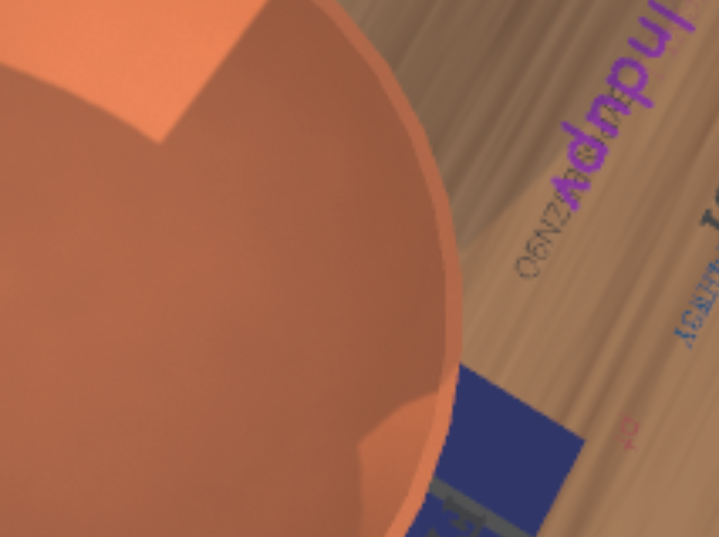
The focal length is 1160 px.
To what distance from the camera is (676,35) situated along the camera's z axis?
29.7 cm

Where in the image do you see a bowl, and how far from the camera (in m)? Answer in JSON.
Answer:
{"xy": [5, 315], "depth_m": 0.254}

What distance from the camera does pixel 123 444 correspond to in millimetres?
258

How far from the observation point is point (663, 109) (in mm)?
295

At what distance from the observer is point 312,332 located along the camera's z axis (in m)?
0.252

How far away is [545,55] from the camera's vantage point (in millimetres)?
289
